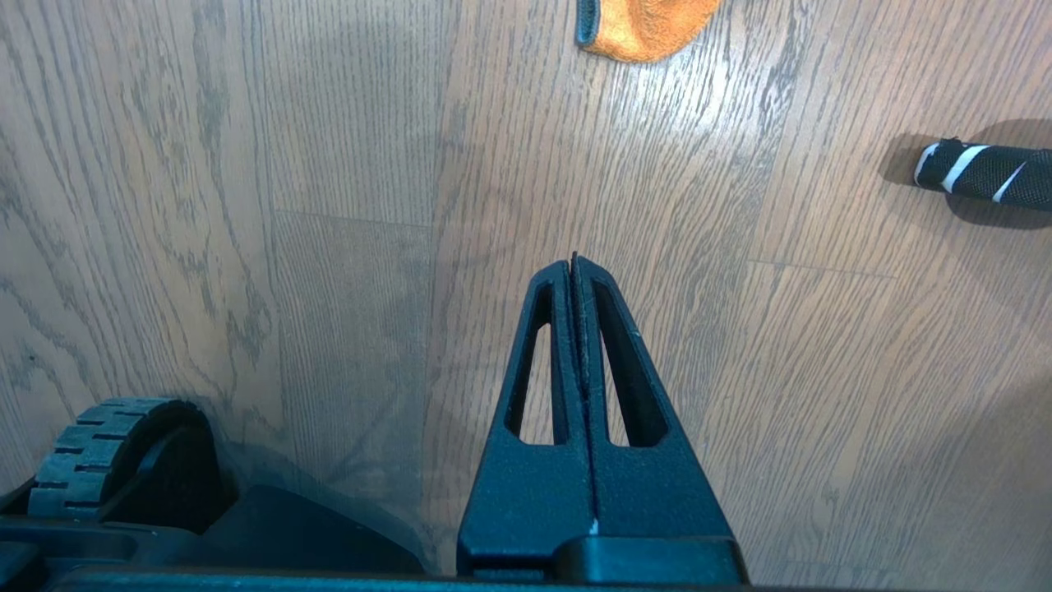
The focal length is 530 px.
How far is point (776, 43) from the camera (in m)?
0.371
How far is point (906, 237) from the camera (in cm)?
42.4
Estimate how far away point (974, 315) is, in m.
0.448
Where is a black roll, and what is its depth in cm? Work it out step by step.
Location: (982, 173)
Edges: (981, 200), (988, 144)
Size in pixels = sqrt((988 - 981)**2 + (200 - 144)**2) = 56 px
True size ~ 3.6 cm
Depth = focal length * true size / size in pixels = 530 * 3.6 / 56 = 34.1 cm
